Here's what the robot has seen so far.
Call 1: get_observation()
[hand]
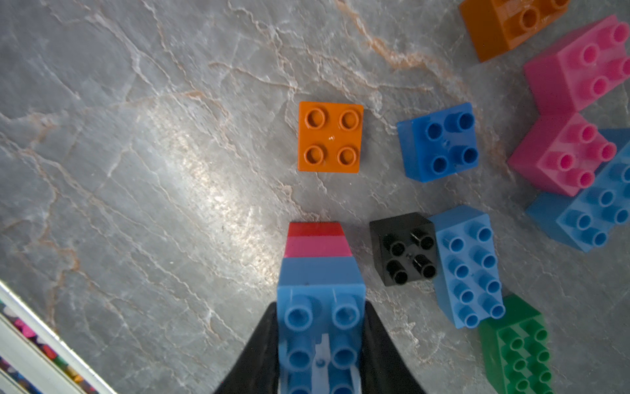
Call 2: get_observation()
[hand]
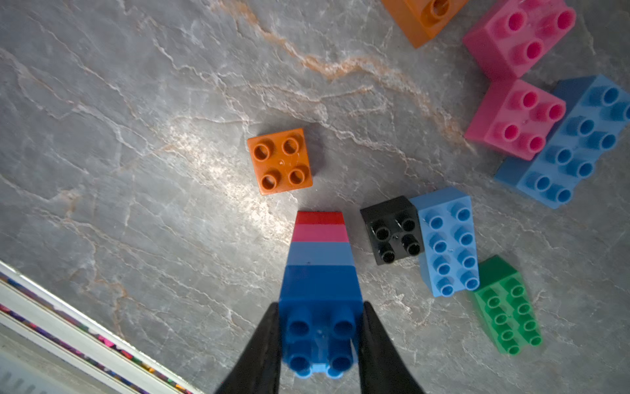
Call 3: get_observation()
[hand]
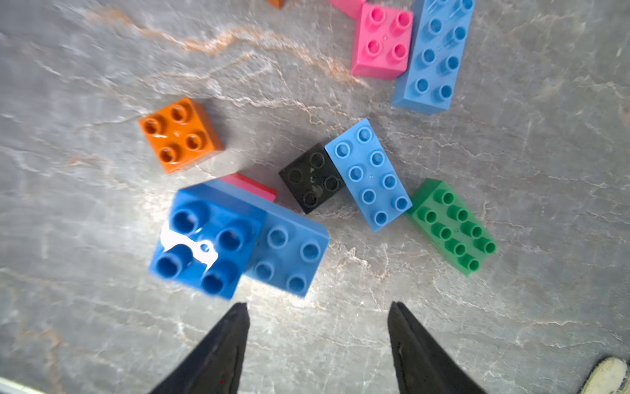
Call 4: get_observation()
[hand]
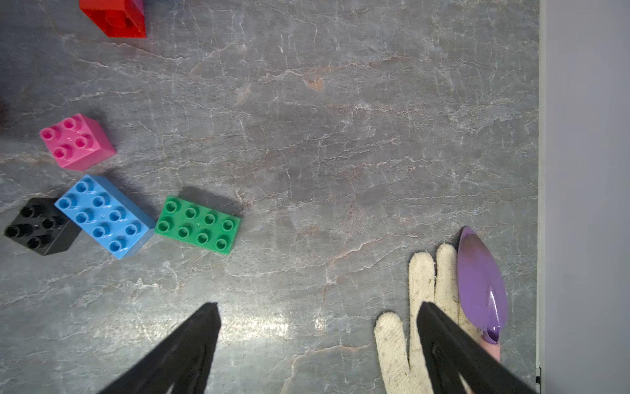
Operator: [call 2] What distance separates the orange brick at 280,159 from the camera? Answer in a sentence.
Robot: In camera coordinates, the orange brick at 280,159 has a depth of 12.3 cm.
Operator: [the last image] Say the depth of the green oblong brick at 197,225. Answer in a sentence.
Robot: The photo places the green oblong brick at 197,225 at a depth of 19.1 cm.
